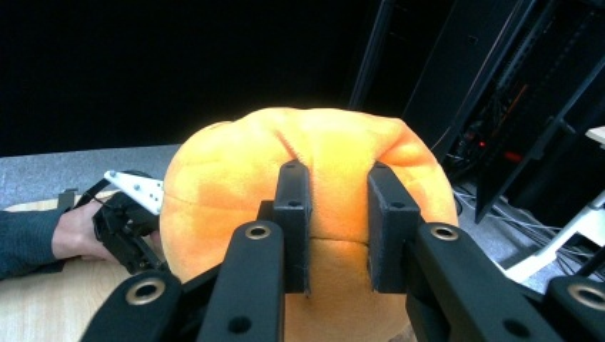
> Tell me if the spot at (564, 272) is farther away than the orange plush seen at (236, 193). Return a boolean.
True
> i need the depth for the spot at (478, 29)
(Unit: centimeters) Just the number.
123
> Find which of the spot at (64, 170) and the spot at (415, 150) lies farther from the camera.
spot at (64, 170)
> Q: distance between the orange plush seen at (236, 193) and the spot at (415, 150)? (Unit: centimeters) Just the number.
7
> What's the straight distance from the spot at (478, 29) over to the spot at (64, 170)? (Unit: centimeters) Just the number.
184
